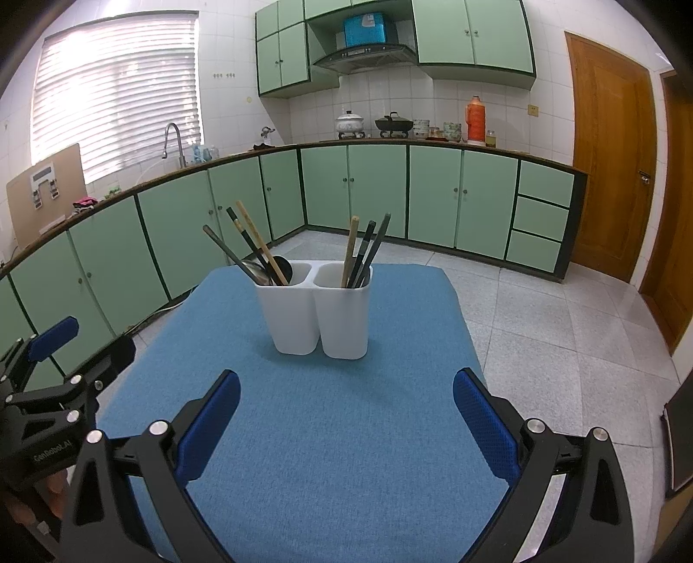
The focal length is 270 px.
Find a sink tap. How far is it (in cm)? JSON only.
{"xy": [181, 159], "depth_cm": 147.7}
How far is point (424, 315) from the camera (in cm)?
45.1
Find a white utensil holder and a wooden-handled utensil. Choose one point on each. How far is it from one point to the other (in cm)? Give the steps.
White utensil holder: at (342, 309), depth ≈ 32.7 cm
Wooden-handled utensil: at (345, 272), depth ≈ 29.4 cm
Gap across the image ≈ 4.3 cm
Depth gap = 32.7 - 29.4 = 3.3 cm
Distance = √(gap across the image² + depth gap²) = √(4.3² + 3.3²) = 5.4 cm
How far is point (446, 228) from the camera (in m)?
1.687
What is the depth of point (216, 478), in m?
0.222
